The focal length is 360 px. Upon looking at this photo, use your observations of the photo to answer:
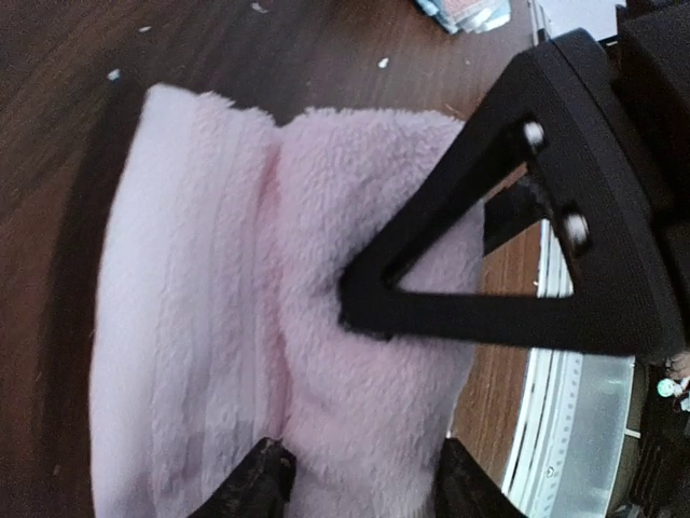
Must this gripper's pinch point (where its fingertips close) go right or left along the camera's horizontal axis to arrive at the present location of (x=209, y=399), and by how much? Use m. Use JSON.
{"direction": "left", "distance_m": 0.042}

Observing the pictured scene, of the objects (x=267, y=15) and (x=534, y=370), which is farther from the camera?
(x=534, y=370)

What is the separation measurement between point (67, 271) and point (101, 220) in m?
0.02

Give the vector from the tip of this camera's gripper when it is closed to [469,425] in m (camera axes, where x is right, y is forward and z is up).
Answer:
(0.062, 0.088, -0.033)

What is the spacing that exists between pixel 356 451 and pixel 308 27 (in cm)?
16.1

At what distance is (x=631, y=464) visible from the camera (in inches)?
24.76

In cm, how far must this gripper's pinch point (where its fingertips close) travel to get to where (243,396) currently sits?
3.8

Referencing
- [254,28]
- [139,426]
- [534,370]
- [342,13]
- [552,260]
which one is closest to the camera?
[139,426]

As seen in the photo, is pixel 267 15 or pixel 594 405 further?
pixel 594 405

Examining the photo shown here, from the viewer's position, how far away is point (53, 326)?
2.86 inches

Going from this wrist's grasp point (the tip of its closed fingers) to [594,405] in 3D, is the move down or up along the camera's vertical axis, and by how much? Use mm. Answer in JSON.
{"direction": "down", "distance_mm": 109}

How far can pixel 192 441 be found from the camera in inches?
3.52

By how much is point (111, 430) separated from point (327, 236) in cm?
8.0

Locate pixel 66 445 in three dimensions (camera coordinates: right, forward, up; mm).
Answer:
(-79, 70, -48)

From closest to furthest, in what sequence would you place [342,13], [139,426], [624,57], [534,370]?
[624,57] < [139,426] < [342,13] < [534,370]

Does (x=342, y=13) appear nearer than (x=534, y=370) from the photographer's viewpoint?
Yes

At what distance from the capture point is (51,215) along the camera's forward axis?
0.07m

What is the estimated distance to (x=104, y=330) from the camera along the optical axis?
8.0 centimetres

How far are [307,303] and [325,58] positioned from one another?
0.11m

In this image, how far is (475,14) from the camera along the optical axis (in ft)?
0.60

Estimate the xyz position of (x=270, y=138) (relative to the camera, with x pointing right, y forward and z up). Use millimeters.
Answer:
(-26, 106, 41)

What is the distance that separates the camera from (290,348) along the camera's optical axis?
9.8cm

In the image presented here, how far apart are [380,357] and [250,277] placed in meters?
0.04

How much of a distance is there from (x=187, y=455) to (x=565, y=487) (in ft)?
1.24

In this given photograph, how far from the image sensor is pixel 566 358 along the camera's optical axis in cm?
27.0

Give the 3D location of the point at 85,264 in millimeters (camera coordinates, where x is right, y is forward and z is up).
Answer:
(-73, 80, 1)

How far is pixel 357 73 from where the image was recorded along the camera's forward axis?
0.488 feet
